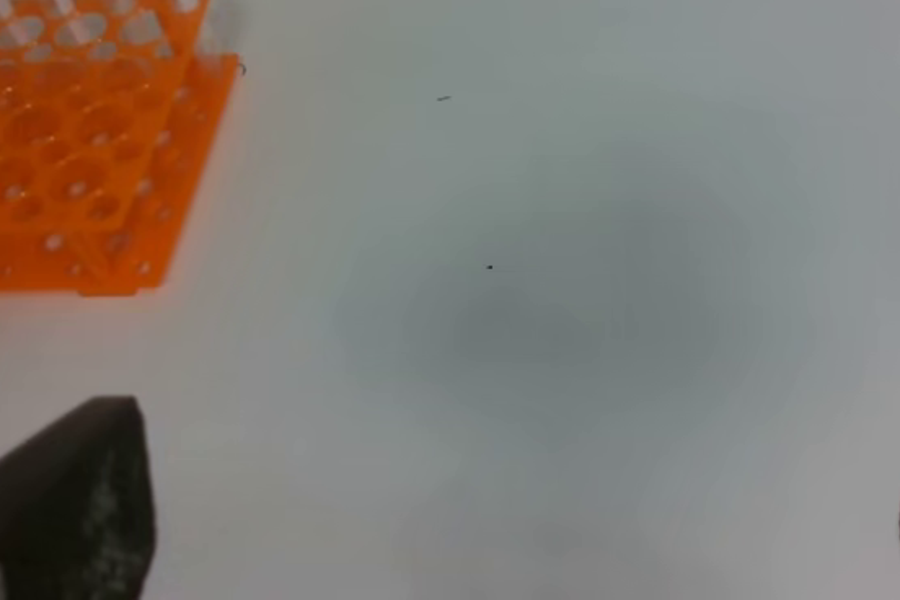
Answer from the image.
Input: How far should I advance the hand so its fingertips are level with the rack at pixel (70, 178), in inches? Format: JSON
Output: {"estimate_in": 13.4}
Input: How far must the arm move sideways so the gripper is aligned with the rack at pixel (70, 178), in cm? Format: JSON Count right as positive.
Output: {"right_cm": -20.2}
